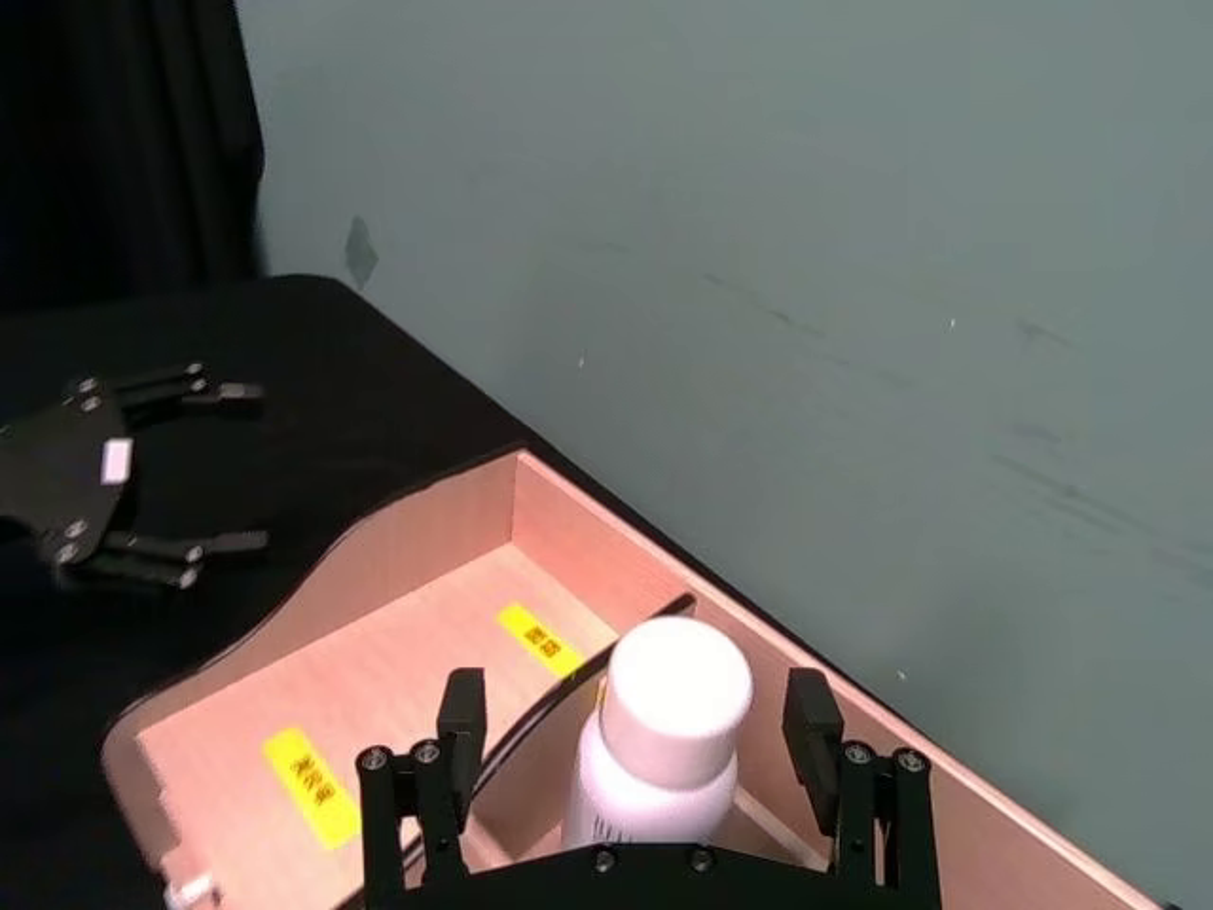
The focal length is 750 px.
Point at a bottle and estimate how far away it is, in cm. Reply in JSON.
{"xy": [654, 776], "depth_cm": 17.7}
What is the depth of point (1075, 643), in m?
0.340
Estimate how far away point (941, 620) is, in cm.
38.9
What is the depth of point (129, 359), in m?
0.627
